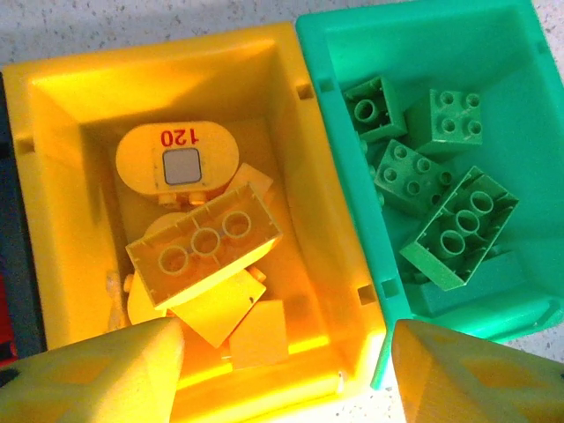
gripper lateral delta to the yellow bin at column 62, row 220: left by 8.8 centimetres
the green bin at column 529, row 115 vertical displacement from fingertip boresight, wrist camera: up by 3.8 centimetres
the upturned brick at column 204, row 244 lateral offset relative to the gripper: left by 3.7 centimetres
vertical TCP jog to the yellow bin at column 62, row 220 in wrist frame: up by 0.9 centimetres
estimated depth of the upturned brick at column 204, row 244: 15.5 centimetres
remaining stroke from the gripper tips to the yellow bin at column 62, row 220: 4.8 centimetres
